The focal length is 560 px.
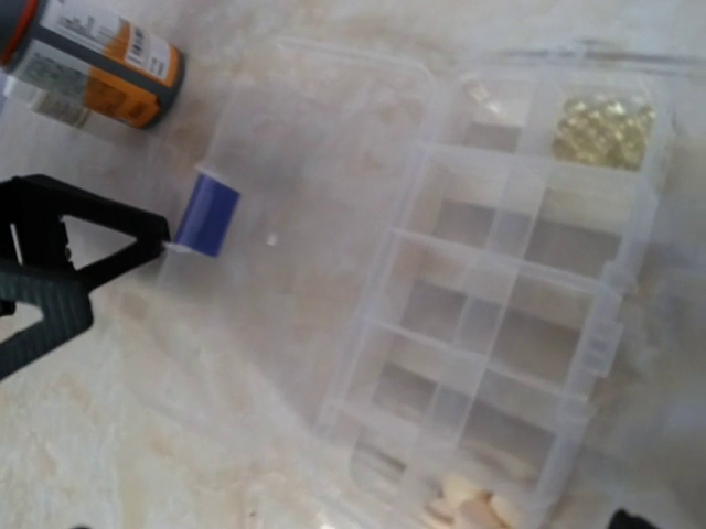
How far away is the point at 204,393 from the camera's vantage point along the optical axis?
21.7 centimetres

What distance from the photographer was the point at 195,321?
232 millimetres

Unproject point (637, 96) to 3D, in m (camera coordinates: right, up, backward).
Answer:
(0.076, 0.044, -0.135)

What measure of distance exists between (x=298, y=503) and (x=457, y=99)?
0.456 ft

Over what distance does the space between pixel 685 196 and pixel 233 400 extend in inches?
6.43

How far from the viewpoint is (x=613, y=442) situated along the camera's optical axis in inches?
4.68

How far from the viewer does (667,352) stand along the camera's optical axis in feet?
0.381

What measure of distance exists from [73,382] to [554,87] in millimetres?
285

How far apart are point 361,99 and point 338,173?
0.029 m

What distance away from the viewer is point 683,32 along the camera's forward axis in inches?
5.09

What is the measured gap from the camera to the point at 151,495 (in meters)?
0.226

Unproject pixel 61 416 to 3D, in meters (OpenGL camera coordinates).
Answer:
(-0.166, -0.088, -0.300)

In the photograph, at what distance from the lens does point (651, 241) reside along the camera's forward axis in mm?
125

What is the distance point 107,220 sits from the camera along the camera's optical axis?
246 mm

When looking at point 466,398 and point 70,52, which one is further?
point 70,52

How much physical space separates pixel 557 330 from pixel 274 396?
10.1cm

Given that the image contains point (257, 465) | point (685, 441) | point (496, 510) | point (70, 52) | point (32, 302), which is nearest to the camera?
point (685, 441)

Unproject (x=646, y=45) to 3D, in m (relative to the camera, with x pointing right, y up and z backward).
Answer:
(0.081, 0.059, -0.135)

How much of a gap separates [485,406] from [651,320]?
0.047m

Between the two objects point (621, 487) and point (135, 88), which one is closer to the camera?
point (621, 487)

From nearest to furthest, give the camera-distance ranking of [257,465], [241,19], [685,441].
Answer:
[685,441] → [257,465] → [241,19]

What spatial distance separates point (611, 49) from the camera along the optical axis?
0.142 metres

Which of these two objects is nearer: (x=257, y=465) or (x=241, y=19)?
(x=257, y=465)
